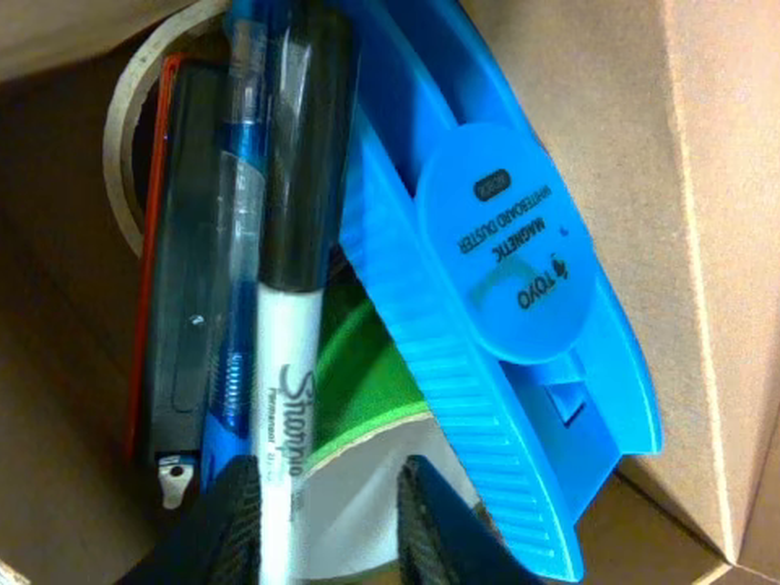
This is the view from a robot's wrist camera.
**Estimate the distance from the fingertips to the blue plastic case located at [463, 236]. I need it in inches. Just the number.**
2.1

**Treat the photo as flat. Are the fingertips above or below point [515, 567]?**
above

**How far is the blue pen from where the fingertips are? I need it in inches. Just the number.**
1.2

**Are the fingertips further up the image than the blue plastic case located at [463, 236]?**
no

